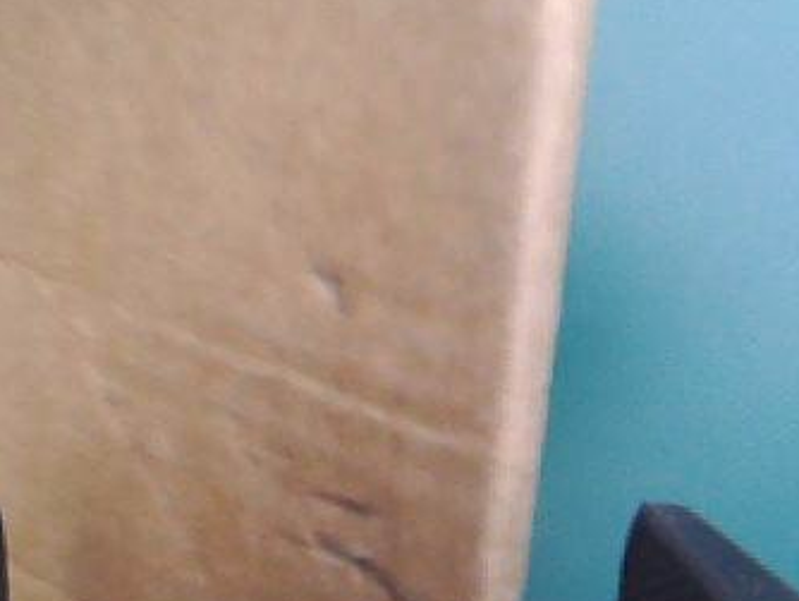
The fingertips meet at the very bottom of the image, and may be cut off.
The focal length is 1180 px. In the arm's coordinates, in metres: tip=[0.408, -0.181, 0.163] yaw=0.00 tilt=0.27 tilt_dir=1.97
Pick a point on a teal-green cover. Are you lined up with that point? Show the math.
Teal-green cover: pixel (788, 362)
Spot straight below the gripper: (356, 401)
Error right in the image ≈ 0.072 m
Error up in the image ≈ 0.010 m
Image right, in the arm's axes = (cos(yaw), sin(yaw)) = (cos(0.00), sin(0.00)) = (1.000, 0.000)
Image up, in the arm's axes = (-sin(yaw), cos(yaw)) = (0.000, 1.000)
Move = error right × image right + error up × image up = 0.072 × (1.000, 0.000) + 0.010 × (0.000, 1.000) = (0.072, 0.010) m
Goal = tip + move = (0.408, -0.181) + (0.072, 0.010) = (0.480, -0.171) m
Distance to move = √(0.072² + 0.010²) = 0.073 m
Lined up (within 0.02 m)? 0.073 ≥ 0.02, so no
